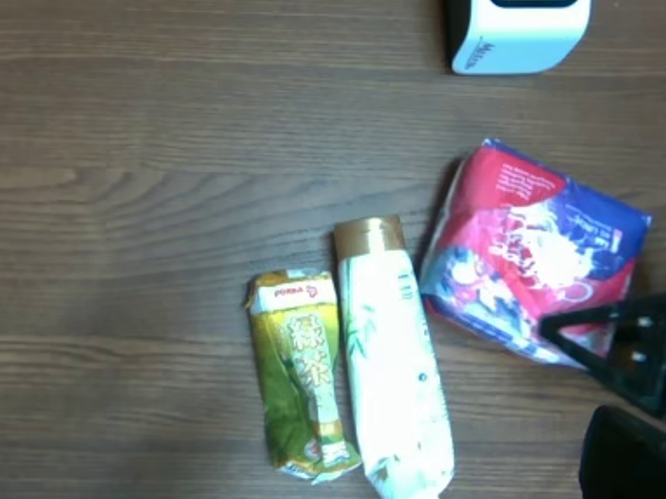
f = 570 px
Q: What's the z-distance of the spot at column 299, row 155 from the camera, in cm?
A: 43.2 cm
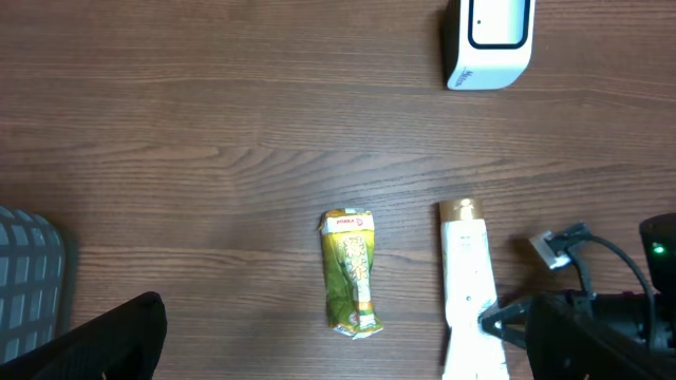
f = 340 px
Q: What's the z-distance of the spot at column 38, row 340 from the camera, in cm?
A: 33.0 cm
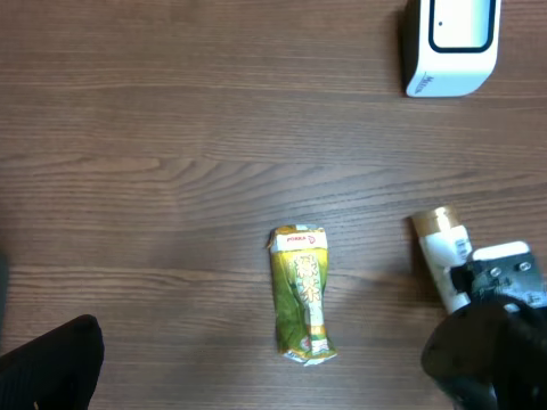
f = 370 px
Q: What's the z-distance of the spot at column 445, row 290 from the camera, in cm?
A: 36.4 cm
